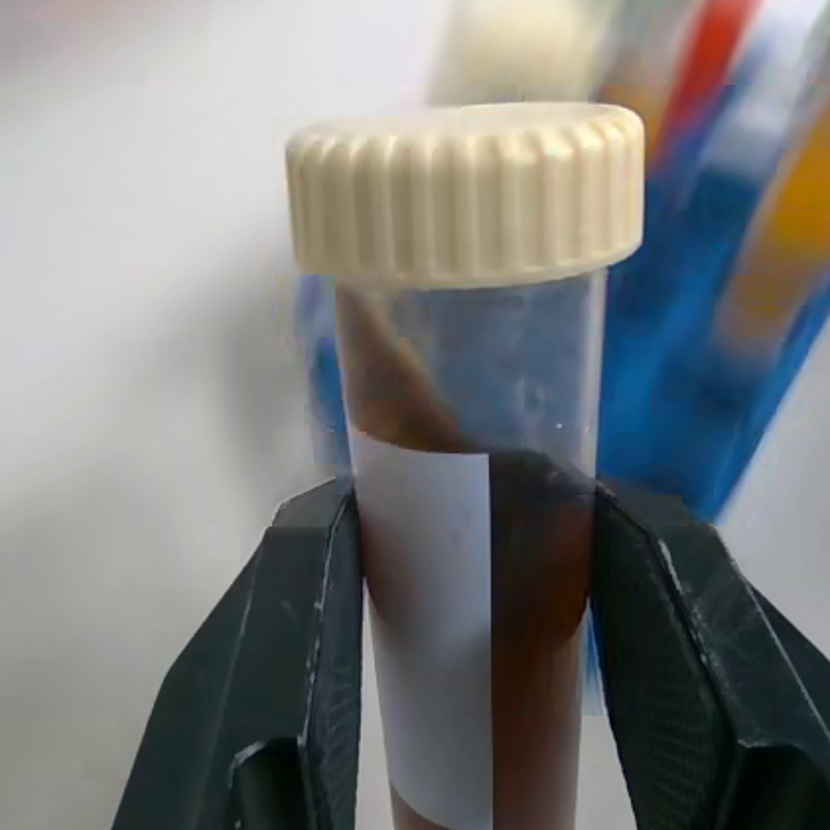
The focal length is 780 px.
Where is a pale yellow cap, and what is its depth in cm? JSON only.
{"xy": [468, 200], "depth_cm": 6.7}
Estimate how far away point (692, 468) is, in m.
0.190
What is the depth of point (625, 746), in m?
0.079
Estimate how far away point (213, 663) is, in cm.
6.5
